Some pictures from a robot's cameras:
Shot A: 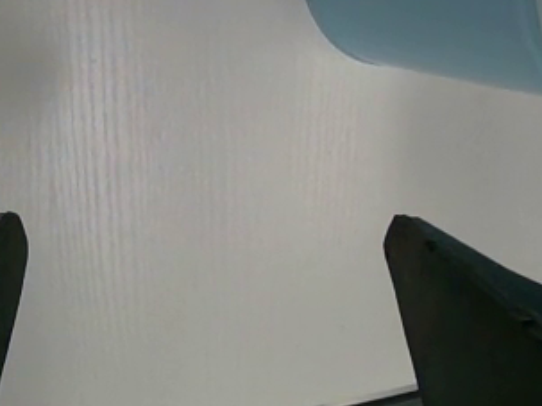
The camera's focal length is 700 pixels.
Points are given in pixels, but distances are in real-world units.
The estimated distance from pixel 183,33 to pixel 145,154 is 2.3 inches.
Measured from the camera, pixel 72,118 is 11.7 inches away.
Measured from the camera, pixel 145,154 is 12.5 inches away.
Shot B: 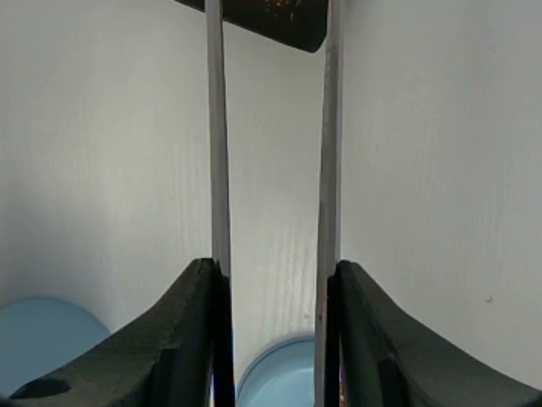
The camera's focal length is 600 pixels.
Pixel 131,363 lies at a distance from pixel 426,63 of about 12.2 inches.
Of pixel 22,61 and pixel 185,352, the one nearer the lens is pixel 185,352.
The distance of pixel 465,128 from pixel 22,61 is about 10.8 inches.
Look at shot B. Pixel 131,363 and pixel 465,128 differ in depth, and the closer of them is pixel 131,363.
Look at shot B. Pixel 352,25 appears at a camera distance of 13.9 inches.
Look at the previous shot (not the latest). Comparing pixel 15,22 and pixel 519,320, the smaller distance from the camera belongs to pixel 519,320.
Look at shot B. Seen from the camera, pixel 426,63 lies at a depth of 14.0 inches.
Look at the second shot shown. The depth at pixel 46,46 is 14.4 inches.
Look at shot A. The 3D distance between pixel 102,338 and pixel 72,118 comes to 4.3 inches.
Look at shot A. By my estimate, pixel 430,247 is 5.1 inches from the camera.
